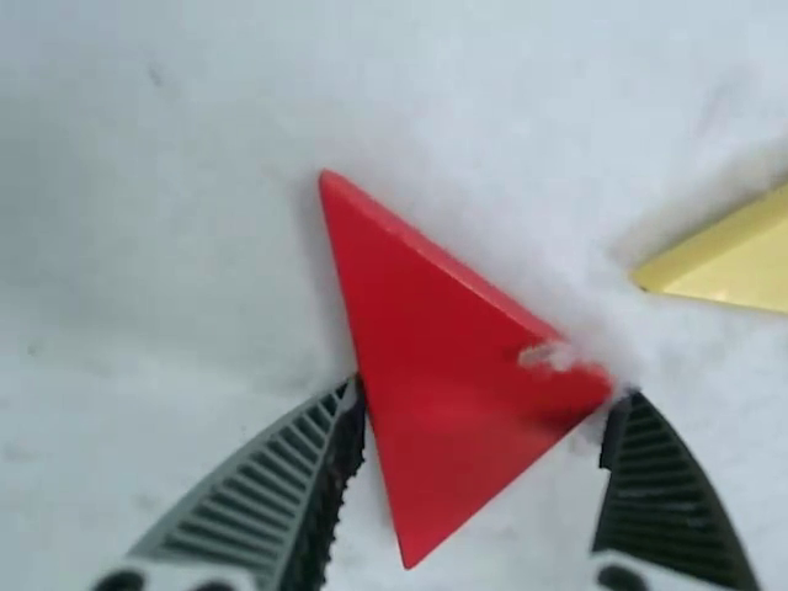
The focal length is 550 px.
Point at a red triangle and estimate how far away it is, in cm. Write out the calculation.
Location: (443, 357)
Edges: (360, 371), (552, 328)
Span in the image = sqrt((552 - 360)^2 + (371 - 328)^2) = 197 px
True span ≈ 3.9 cm
Depth = focal length * true span / span in the image = 550 * 3.9 / 197 = 10.9 cm
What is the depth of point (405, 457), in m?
0.122
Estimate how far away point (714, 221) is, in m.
0.100
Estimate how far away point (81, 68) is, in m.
0.091
